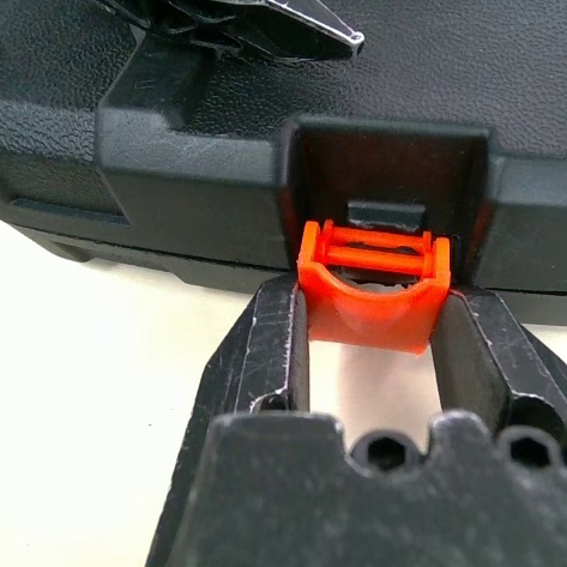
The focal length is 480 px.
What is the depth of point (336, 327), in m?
0.100
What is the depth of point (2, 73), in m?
0.100
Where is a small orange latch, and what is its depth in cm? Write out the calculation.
Pixel: (345, 314)
Opposite edges: (298, 276), (445, 296)
Span in pixels = sqrt((445 - 298)^2 + (296 - 276)^2) = 148 px
Real span: about 2.8 cm
Distance = focal length * real span / span in pixels = 480 * 2.8 / 148 = 9.1 cm
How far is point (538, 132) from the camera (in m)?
0.082
